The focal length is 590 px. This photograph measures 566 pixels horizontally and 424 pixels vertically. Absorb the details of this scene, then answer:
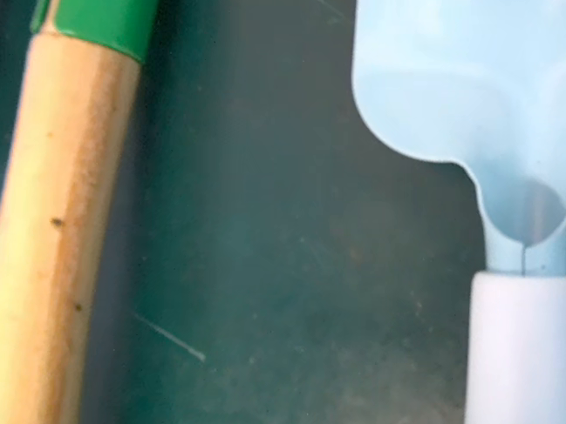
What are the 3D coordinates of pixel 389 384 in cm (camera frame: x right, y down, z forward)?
(2.0, 3.0, 11.0)

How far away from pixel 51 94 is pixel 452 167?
0.075 m

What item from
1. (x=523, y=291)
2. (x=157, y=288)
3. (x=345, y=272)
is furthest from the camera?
(x=157, y=288)

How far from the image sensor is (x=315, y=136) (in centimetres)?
12.3

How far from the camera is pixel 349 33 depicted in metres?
0.121

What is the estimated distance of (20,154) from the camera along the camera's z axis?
132 millimetres

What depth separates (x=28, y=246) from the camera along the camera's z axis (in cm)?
12.7

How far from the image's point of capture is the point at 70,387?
0.125 metres

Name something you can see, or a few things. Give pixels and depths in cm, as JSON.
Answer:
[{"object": "pale blue rake", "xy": [542, 71], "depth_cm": 9.7}]

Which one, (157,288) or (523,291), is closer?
(523,291)

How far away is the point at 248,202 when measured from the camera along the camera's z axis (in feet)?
0.424

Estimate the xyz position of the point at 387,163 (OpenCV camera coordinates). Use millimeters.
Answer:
(20, -9, 115)

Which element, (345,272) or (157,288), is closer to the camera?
(345,272)

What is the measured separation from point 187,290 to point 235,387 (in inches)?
0.84

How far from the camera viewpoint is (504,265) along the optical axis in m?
0.089

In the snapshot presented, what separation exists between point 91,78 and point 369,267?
0.202 feet

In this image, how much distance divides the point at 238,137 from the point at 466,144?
5.0 cm

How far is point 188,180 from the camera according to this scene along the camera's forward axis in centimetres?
13.7
